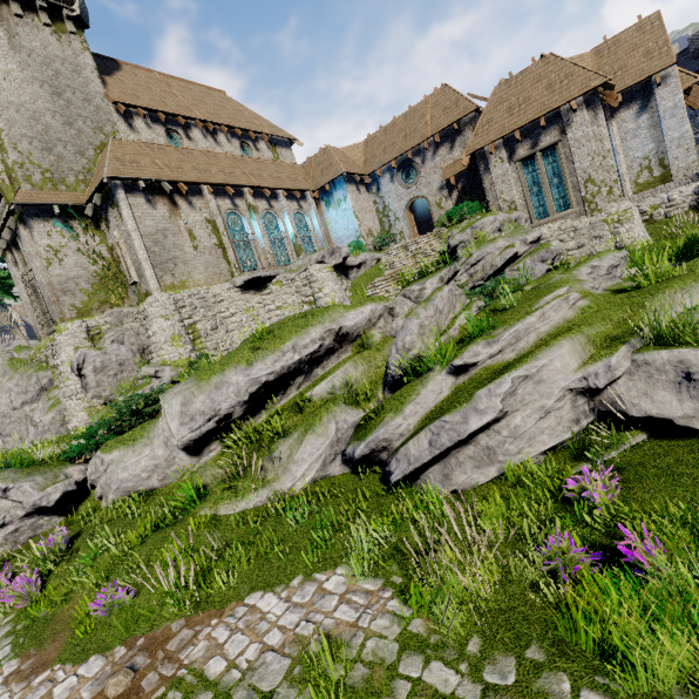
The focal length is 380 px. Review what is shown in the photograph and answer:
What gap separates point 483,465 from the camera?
21.3 ft

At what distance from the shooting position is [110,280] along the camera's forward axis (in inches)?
770

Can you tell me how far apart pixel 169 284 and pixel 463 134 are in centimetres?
2060

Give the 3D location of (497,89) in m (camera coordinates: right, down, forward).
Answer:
(8.44, -14.88, 21.84)

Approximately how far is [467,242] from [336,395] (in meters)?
12.5

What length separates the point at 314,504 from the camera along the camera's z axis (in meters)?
7.86

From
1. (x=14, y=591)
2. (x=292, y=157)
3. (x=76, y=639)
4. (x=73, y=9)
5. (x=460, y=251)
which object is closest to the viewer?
(x=76, y=639)

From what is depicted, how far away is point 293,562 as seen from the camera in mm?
6192

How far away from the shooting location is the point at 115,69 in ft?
79.1

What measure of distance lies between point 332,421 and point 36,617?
6696mm

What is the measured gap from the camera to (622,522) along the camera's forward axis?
486 centimetres

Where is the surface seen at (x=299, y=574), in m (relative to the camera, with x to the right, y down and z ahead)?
(-0.80, 3.53, 5.86)

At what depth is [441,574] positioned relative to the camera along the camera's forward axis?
4.66 meters

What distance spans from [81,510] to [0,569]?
75.1 inches

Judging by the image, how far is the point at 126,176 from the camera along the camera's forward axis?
58.2 feet

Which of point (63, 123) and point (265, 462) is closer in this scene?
point (265, 462)

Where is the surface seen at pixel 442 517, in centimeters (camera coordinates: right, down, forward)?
(151, 274, 616)

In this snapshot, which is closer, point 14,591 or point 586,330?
point 586,330

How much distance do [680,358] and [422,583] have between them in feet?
15.5

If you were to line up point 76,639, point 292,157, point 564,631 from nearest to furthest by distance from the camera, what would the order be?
1. point 564,631
2. point 76,639
3. point 292,157

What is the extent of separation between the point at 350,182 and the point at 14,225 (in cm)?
2027

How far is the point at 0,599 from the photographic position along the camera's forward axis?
700cm

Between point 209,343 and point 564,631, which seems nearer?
point 564,631
